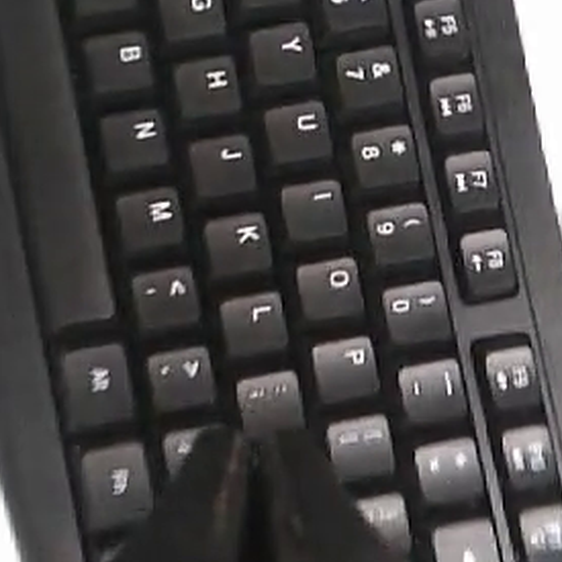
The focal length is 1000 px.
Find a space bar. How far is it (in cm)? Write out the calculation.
Location: (23, 27)
Opposite edges: (1, 97), (70, 84)
Size in pixels = √((70 - 1)² + (97 - 84)²) = 70 px
Physical size ≈ 1.6 cm
Depth = focal length × physical size / size in pixels = 1000 × 1.6 / 70 = 22.9 cm
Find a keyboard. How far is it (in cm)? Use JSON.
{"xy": [223, 105], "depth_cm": 23.4}
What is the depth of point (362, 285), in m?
0.236
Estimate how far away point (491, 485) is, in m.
0.235
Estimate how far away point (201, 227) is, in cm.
23.4
